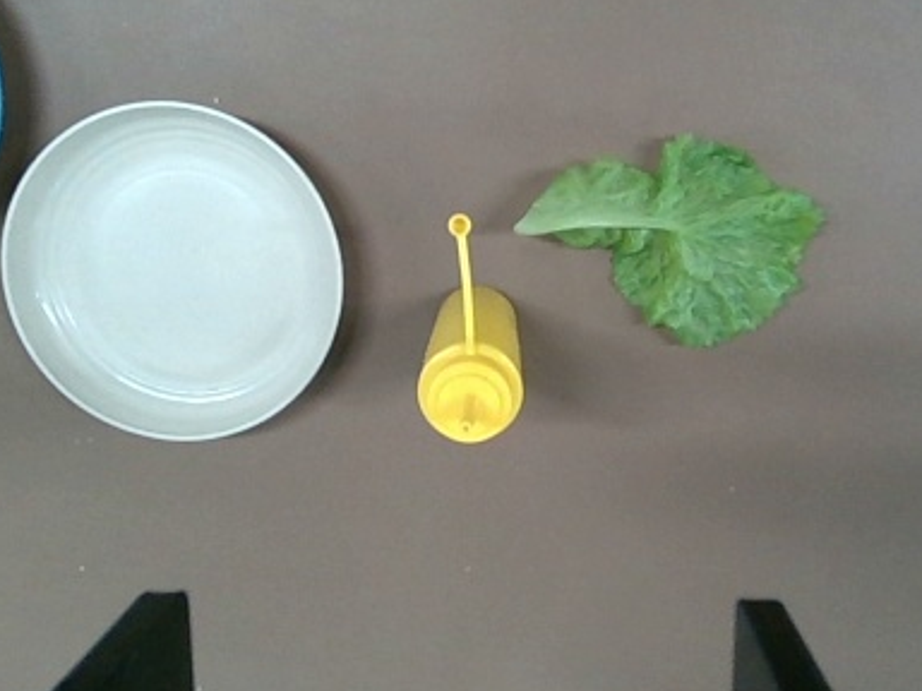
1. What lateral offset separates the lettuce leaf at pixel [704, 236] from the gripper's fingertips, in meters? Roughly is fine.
0.11 m right, more or less.
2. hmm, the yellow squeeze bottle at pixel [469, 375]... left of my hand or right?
Left, that's it.
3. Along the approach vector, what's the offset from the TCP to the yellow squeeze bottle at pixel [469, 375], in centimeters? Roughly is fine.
It's 25 cm.
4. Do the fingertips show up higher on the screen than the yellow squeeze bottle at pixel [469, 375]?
No.
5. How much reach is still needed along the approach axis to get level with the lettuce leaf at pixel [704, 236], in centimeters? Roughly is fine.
Close to 37 cm.
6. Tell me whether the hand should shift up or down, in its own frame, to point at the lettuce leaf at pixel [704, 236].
It's up in the gripper's frame.
